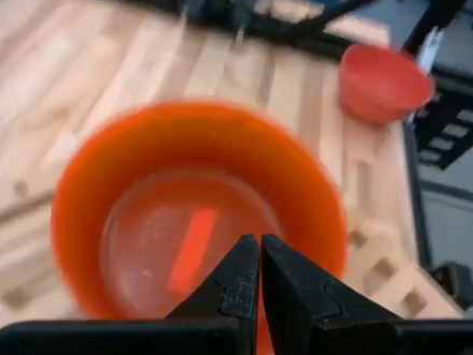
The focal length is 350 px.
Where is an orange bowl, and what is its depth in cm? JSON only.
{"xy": [385, 84], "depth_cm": 61.7}
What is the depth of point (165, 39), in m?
0.63
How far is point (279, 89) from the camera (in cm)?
60.7
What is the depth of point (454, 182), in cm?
202.9
